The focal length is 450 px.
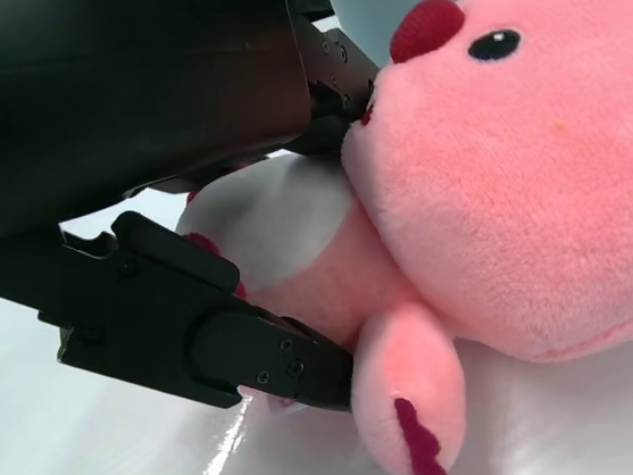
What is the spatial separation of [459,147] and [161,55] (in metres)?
0.061

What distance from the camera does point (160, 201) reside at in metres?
0.295

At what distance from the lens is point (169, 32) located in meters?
0.070

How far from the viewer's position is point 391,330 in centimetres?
10.9

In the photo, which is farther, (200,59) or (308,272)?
(308,272)

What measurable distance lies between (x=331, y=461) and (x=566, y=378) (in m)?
0.074

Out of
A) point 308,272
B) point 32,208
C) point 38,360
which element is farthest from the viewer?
point 38,360

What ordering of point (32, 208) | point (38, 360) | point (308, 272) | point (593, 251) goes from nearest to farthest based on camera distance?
point (32, 208), point (593, 251), point (308, 272), point (38, 360)

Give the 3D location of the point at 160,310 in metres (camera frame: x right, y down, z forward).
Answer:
(-0.029, 0.014, 0.084)

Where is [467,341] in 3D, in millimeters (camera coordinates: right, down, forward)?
(50, 34, 146)

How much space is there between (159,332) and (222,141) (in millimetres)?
38

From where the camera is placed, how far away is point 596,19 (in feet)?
0.295

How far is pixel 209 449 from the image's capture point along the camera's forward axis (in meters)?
0.158

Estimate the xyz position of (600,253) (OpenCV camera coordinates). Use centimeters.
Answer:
(5.5, 0.3, 8.6)

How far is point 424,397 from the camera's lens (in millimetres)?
97

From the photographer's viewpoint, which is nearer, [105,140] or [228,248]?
[105,140]

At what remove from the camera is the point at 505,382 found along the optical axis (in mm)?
133

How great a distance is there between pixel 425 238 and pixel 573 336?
0.121ft

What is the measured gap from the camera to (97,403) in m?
0.195

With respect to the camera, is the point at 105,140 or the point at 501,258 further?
the point at 501,258

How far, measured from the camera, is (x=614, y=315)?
9.0 centimetres

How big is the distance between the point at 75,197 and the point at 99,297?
21 millimetres
